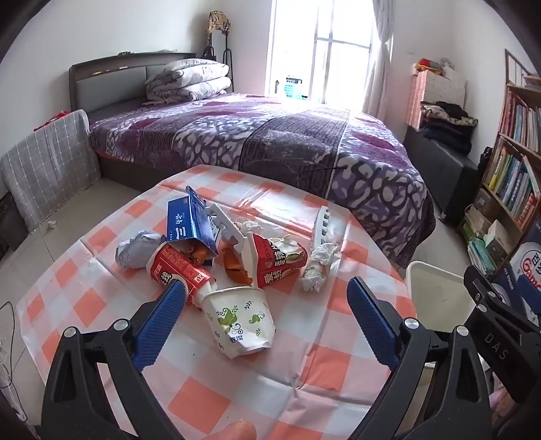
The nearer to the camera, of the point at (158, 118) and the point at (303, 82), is the point at (158, 118).
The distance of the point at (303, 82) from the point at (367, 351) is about 2.751 metres.
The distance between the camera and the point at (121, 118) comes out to 0.969 metres.
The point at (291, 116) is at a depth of 0.781 metres.
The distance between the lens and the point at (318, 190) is 0.519 metres.
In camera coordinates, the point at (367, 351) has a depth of 0.213 metres.
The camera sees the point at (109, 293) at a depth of 0.243 metres.
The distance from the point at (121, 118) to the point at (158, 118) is 0.446 metres.
